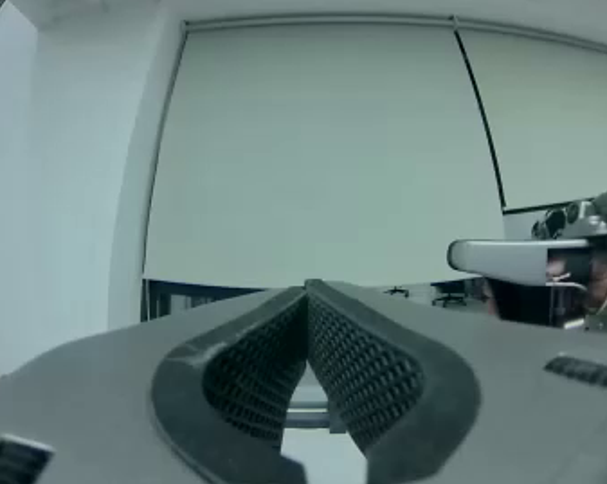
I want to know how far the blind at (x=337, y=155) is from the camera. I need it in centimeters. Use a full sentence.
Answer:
The distance between the lens and the blind at (x=337, y=155) is 110.6cm.
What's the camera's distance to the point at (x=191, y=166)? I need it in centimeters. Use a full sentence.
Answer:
In this image, the depth of the point at (x=191, y=166) is roughly 113.8cm.
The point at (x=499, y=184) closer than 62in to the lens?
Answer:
Yes.
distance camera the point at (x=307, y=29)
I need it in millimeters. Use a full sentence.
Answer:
The distance between the lens and the point at (x=307, y=29) is 1115mm.
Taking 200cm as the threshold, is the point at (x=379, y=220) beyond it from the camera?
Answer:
No.
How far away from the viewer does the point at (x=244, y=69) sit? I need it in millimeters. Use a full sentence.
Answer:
The depth of the point at (x=244, y=69) is 1131mm.
